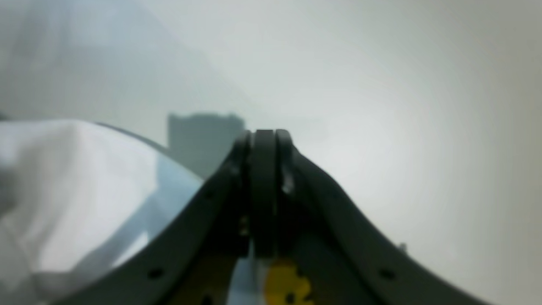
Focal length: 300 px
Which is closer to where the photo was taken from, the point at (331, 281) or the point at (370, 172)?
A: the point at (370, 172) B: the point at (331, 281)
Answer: B
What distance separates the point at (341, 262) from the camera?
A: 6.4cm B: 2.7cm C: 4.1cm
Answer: A
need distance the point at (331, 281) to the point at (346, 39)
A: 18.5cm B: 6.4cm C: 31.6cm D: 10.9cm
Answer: D
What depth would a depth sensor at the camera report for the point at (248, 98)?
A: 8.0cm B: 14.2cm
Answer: B
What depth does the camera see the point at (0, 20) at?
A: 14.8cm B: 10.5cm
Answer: A
